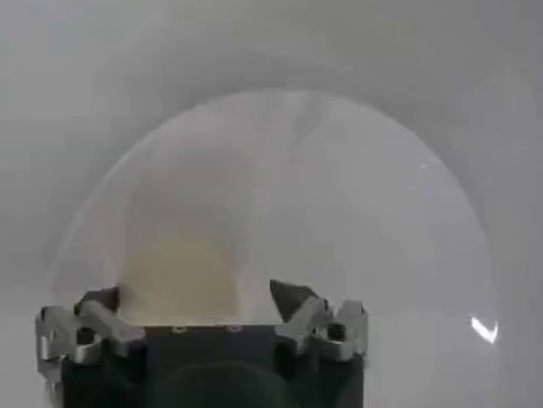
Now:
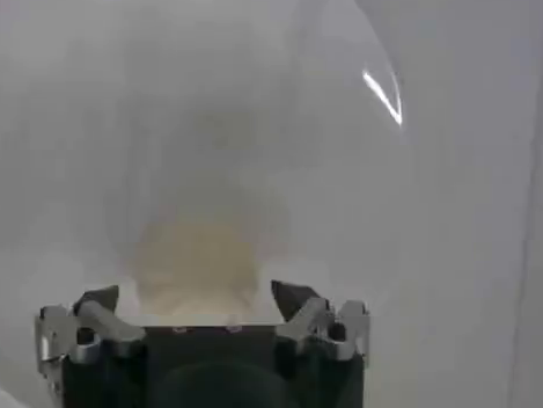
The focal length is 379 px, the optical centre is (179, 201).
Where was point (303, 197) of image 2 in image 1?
[388, 346]
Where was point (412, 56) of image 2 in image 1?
[498, 207]
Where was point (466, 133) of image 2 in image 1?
out of view
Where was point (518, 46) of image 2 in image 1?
out of view
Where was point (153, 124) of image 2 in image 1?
[253, 277]
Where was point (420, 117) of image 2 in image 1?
[505, 266]
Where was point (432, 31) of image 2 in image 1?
[518, 183]
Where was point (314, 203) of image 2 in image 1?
[398, 351]
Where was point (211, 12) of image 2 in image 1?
[313, 175]
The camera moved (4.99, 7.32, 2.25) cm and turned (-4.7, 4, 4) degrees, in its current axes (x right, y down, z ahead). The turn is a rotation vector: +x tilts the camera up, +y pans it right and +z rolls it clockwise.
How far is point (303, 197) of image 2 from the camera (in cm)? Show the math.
Match in image 1: (388, 346)
Lens distortion: small
Without the rotation = (388, 346) rotated by (4.7, -4, -4) degrees = (358, 294)
Disparity in y = 294 - 197 = 97 px
Pixels from centre = 294 - 201 = 93 px
Depth = (focal length × move down - pixels from centre × move ahead) / disparity = (379 × 7.32 - 93 × 2.25) / 97 = (2774.28 - 209.25) / 97 = 2565.03 / 97 = 26.4 cm
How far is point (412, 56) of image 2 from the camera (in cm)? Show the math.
Match in image 1: (498, 207)
Lens distortion: small
Without the rotation = (498, 207) rotated by (4.7, -4, -4) degrees = (455, 156)
Disparity in y = 156 - 56 = 100 px
Pixels from centre = 156 - 201 = -45 px
Depth = (focal length × move down - pixels from centre × move ahead) / disparity = (379 × 7.32 - (-45) × 2.25) / 100 = (2774.28 - (-101.25)) / 100 = 2875.53 / 100 = 28.8 cm
